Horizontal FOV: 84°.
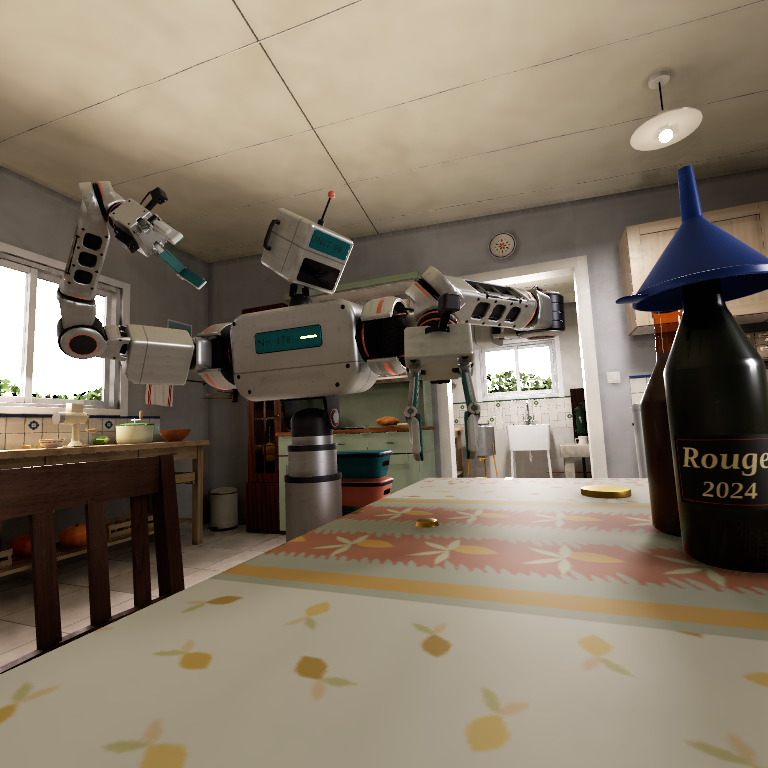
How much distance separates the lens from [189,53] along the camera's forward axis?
2.002 meters

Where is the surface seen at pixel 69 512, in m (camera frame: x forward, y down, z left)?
(3.129, 0.955, 2.337)

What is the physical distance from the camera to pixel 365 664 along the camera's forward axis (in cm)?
22.9

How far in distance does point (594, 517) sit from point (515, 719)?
1.411 feet

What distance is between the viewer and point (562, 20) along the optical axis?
1832 mm

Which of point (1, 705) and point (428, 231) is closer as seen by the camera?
point (1, 705)

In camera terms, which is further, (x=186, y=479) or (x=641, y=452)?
(x=186, y=479)

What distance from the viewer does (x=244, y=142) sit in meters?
2.641

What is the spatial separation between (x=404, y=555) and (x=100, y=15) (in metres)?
2.566

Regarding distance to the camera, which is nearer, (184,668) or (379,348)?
(184,668)

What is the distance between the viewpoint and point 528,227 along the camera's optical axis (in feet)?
11.264

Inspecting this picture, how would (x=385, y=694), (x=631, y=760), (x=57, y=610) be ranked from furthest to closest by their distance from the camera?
(x=57, y=610) > (x=385, y=694) > (x=631, y=760)

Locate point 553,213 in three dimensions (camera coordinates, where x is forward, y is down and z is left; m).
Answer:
(3.371, -1.365, -1.357)

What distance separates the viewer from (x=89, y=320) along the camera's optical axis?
102.1cm

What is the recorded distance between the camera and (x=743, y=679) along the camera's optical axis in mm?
203

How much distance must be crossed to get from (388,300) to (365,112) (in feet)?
6.161

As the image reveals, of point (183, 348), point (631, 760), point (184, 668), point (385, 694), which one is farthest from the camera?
point (183, 348)

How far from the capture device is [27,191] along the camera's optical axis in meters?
3.032

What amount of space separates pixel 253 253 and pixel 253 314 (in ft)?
11.660

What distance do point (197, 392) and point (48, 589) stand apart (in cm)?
394.3

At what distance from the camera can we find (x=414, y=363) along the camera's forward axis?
604 mm

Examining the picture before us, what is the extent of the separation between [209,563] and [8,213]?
2.801 meters

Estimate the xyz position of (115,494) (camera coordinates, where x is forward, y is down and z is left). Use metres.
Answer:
(0.817, 0.214, 0.521)
